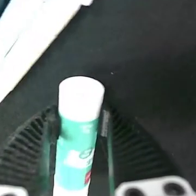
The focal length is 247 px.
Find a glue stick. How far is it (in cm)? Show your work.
Pixel: (78, 129)
Opposite edges: (56, 142), (95, 144)
Apparent size = √((95 − 56)² + (144 − 142)²) = 39 px
True size ≈ 2.0 cm
Depth = focal length × true size ÷ apparent size = 247 × 2.0 ÷ 39 = 12.7 cm
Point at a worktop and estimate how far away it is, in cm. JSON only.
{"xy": [189, 58], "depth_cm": 12.1}
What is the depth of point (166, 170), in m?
0.087
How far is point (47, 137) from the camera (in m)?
0.108
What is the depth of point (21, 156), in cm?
9.4
